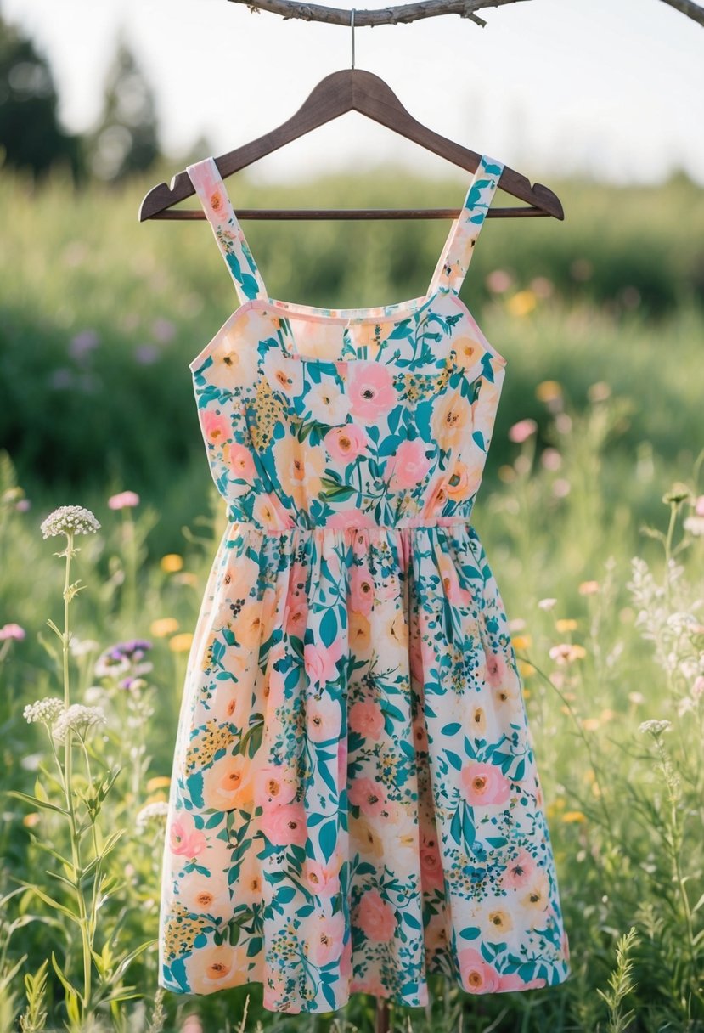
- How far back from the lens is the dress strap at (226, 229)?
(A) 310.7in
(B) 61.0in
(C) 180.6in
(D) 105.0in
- (B) 61.0in
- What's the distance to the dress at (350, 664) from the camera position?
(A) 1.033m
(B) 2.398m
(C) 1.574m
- (C) 1.574m
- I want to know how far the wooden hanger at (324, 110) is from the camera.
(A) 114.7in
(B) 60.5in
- (B) 60.5in
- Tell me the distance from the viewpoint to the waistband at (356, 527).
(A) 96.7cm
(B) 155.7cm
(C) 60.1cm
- (B) 155.7cm
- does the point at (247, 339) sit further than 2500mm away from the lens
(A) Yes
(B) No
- (B) No
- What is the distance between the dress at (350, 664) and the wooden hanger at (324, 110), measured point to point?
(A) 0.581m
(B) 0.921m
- (A) 0.581m
